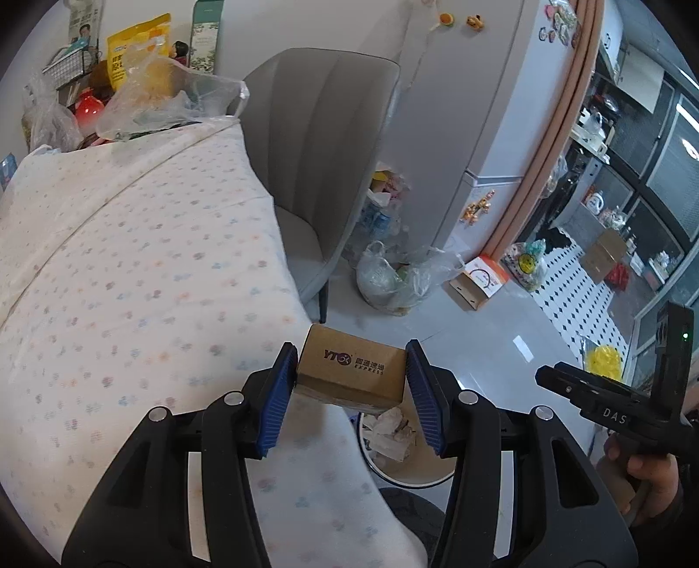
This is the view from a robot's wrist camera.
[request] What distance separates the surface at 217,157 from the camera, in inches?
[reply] 12.3
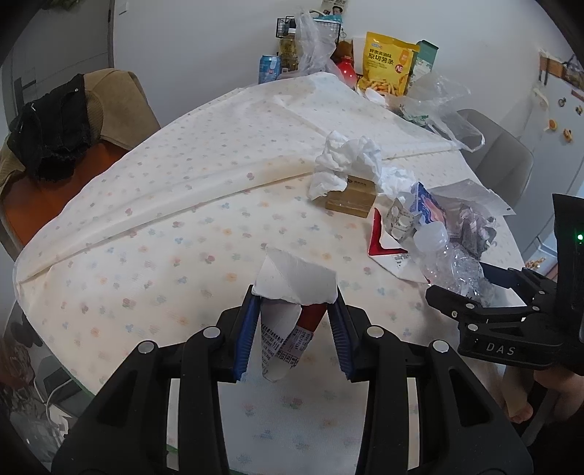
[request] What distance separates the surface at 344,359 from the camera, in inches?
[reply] 2.9
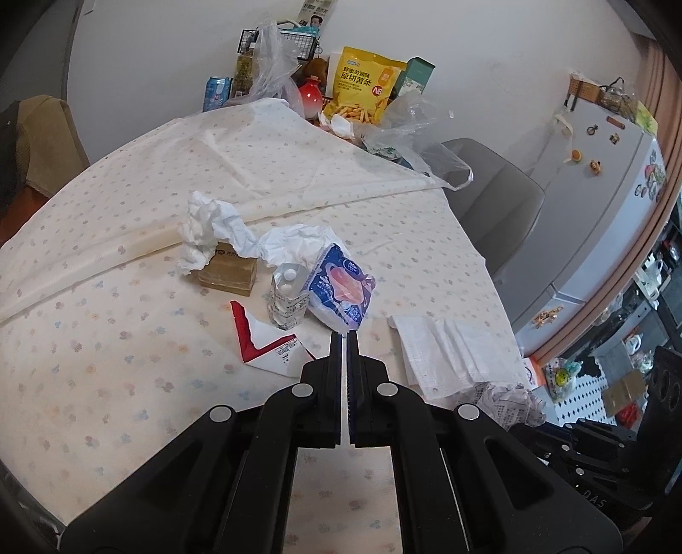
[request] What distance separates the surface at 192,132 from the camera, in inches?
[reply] 16.2
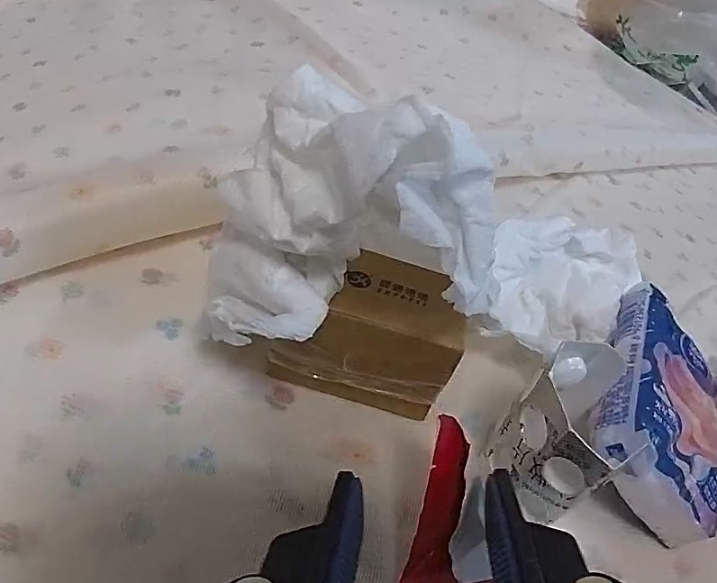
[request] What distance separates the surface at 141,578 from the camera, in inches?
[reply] 4.0
